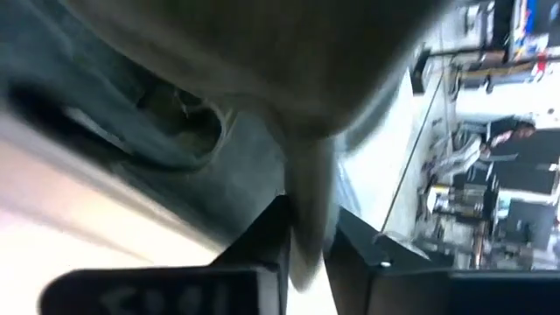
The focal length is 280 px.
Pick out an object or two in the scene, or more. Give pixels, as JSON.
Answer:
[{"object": "hat", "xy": [262, 52]}]

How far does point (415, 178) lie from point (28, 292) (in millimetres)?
4164

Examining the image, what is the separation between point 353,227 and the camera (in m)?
0.079

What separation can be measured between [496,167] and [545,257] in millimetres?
1240

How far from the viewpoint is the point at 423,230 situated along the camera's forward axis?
4351mm

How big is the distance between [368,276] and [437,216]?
5038 mm

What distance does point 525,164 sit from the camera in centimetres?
379.4

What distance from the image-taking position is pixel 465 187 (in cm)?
420.1

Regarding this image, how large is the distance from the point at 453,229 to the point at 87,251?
5.038m

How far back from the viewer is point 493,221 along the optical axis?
386.6 centimetres

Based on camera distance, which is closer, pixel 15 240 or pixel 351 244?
pixel 351 244

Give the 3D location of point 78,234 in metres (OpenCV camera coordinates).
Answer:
(-0.135, 0.049, 0.185)

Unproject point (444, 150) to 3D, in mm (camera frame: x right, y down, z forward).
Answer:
(2613, -162, 4530)

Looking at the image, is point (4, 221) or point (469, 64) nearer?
point (4, 221)

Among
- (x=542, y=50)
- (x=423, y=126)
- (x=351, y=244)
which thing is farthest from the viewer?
(x=423, y=126)

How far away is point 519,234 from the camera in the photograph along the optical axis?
3661 mm

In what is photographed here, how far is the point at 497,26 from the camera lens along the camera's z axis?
2.743m

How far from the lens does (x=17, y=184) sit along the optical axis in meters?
0.160
